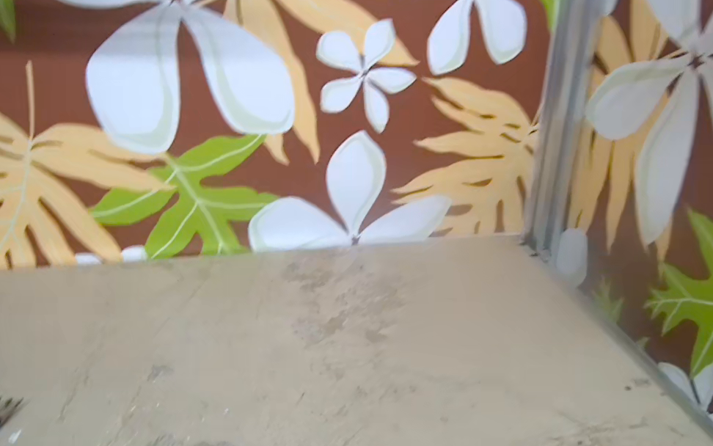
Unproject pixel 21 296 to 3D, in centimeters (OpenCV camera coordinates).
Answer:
(-28.7, 6.2, 43.9)

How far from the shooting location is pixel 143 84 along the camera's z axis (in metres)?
0.49

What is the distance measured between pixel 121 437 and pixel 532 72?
493 millimetres

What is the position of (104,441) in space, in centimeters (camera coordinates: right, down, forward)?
(-14.7, 12.0, 28.5)

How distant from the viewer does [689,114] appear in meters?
0.38

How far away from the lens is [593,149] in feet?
1.69

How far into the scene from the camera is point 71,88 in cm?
48.6

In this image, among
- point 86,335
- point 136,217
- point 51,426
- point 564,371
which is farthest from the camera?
point 136,217

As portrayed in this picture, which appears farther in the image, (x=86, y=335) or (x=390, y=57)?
(x=390, y=57)

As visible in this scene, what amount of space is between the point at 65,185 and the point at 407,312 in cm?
36.0

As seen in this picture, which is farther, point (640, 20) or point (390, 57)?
point (390, 57)

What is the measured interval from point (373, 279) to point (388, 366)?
0.12m

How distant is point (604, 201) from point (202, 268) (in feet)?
1.33

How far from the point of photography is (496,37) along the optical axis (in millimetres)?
524

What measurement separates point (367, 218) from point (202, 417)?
311 mm

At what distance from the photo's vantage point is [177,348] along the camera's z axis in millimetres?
366

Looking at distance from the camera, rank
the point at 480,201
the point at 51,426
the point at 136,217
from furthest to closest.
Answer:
the point at 480,201
the point at 136,217
the point at 51,426

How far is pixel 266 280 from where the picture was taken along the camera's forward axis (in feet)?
1.52

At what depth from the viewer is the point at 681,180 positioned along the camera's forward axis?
391mm

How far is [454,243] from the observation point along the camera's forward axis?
53.2cm

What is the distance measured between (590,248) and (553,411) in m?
0.28

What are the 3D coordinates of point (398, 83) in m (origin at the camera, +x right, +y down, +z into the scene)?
(0.045, -0.130, 0.525)

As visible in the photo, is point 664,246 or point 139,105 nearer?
point 664,246
